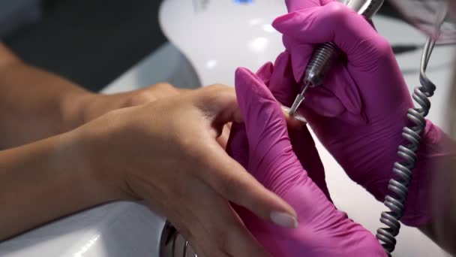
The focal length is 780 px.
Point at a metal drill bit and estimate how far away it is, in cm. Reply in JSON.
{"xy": [298, 100], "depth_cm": 39.7}
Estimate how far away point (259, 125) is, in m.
0.38
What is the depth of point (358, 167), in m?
0.43
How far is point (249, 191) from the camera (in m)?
0.36
